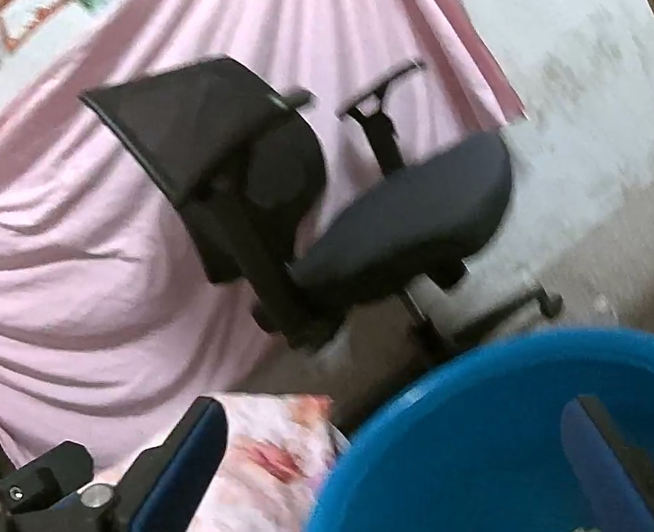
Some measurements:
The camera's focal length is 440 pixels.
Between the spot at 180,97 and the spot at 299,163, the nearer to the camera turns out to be the spot at 180,97.
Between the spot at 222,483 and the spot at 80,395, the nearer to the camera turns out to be the spot at 222,483.
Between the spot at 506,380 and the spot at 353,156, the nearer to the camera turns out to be the spot at 506,380.
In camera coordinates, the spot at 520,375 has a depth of 29.9 cm.
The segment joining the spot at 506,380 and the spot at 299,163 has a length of 71.6 cm.
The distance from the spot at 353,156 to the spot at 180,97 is 45.2 cm.
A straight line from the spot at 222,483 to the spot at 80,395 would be 99.9 cm long.
